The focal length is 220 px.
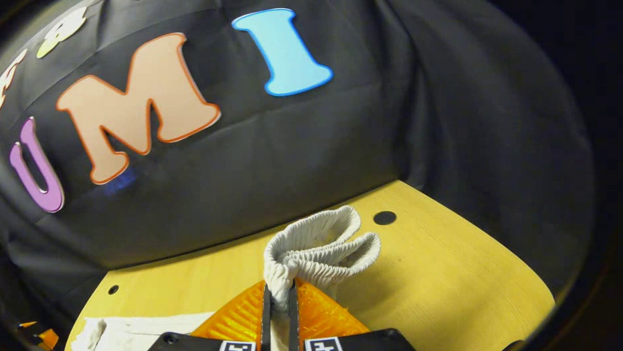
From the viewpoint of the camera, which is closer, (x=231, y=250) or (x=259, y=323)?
(x=259, y=323)

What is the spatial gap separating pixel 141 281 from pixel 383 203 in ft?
2.44

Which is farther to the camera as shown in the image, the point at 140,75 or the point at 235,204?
the point at 235,204

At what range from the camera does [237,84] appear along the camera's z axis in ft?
1.35

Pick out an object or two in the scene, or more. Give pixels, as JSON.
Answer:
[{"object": "waistband", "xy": [322, 246]}]

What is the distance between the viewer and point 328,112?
51.1 cm

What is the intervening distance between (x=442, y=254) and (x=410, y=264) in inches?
2.74

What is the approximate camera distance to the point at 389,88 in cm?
56.3

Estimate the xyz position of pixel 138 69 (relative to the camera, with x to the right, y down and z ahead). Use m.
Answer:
(-0.356, -0.278, 0.295)

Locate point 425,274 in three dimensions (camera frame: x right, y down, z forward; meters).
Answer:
(0.209, 0.184, 0.298)

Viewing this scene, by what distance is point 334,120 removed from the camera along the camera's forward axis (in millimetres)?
524

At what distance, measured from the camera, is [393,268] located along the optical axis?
0.34m

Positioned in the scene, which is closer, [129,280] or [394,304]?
[394,304]

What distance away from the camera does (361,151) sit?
22.89 inches

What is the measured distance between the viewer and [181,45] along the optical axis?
0.32 meters

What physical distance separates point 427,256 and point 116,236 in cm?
80.1

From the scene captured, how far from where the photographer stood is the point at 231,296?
34.8 cm

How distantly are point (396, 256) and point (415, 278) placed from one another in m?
0.07
